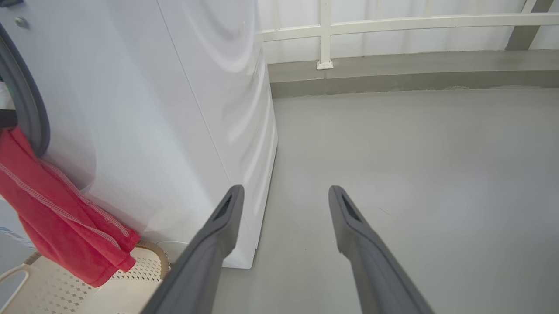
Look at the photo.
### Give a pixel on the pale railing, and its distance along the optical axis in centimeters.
(392, 22), 88.7 cm

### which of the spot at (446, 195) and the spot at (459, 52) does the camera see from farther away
The spot at (459, 52).

